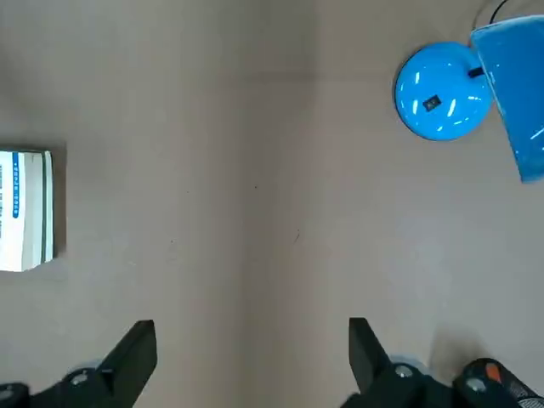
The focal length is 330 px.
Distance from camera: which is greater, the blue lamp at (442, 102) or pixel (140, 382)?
The blue lamp at (442, 102)

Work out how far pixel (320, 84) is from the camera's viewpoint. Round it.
48 cm

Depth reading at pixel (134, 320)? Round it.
52 cm

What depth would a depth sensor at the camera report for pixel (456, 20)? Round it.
47 cm

